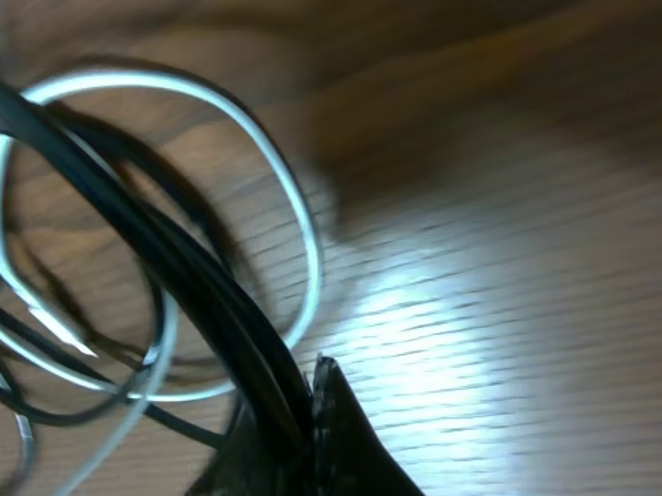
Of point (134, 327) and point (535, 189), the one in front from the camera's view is point (535, 189).
